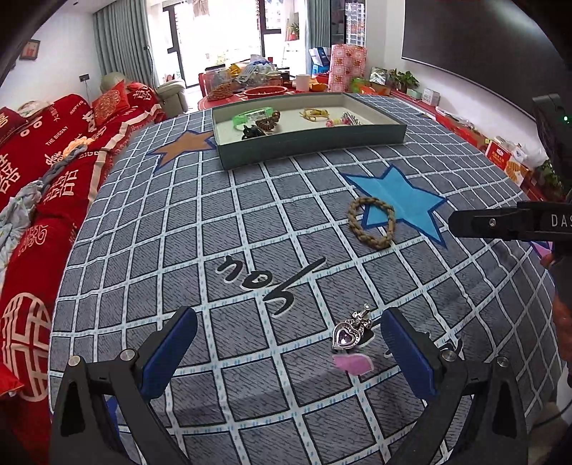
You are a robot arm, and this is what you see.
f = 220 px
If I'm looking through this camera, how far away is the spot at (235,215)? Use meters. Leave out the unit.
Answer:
0.201
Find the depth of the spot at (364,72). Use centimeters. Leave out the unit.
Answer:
198.3
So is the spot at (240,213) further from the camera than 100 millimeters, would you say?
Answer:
yes
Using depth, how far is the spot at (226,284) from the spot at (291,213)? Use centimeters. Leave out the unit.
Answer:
8.8
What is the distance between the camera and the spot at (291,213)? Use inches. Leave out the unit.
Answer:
7.9
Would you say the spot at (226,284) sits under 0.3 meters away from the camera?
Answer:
yes
